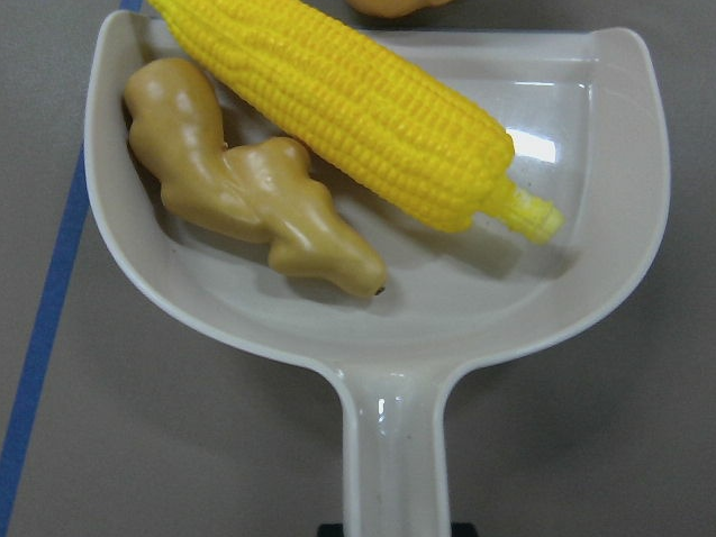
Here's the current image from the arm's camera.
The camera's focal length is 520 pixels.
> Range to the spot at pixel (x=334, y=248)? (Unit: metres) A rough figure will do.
0.20 m
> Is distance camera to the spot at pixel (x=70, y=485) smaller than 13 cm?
no
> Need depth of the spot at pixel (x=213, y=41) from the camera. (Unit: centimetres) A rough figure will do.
20 cm
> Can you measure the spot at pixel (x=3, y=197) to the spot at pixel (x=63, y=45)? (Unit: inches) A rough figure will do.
3 in
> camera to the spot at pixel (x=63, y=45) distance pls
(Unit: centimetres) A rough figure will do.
25 cm
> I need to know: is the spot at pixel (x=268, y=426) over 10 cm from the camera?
yes
